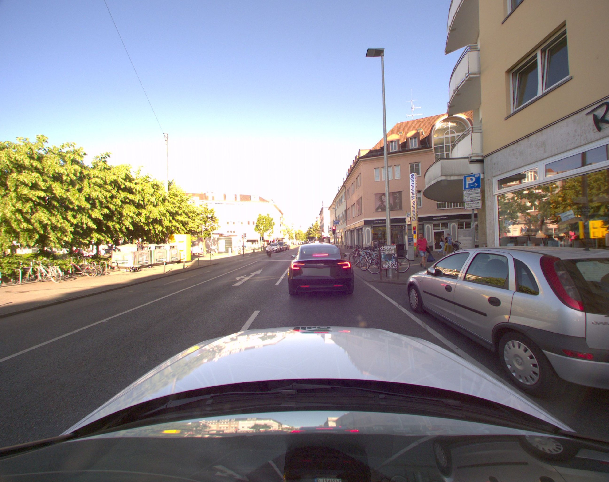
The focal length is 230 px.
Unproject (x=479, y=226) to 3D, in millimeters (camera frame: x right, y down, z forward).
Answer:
(8077, -604, 10768)

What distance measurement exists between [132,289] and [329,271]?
321 inches

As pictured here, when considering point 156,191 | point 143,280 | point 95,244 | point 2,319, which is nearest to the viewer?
point 2,319

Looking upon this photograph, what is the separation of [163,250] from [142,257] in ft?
6.39

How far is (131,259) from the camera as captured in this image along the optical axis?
14.2m

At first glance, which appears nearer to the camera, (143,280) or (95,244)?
(143,280)

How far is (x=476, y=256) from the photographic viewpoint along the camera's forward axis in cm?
319

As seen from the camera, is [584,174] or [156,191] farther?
[156,191]

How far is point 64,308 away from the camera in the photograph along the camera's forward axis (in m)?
6.17

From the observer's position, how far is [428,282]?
418cm

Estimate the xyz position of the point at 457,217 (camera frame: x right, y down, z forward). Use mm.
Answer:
(15588, -2241, 23850)

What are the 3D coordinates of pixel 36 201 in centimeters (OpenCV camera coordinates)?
(-1250, -171, 1046)

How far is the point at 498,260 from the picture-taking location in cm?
281

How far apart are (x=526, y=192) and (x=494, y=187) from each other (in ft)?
3.84

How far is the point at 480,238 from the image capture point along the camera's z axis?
10.8m

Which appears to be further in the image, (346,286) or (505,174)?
(505,174)

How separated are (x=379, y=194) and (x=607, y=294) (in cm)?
2593

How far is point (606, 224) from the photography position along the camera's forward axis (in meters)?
5.36

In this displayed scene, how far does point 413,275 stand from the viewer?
193 inches

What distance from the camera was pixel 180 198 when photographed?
2007 centimetres

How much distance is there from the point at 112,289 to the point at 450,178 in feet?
45.2

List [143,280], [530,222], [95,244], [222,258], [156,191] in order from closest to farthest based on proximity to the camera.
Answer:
[530,222] < [143,280] < [95,244] < [156,191] < [222,258]

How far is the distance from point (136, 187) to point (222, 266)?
296 inches
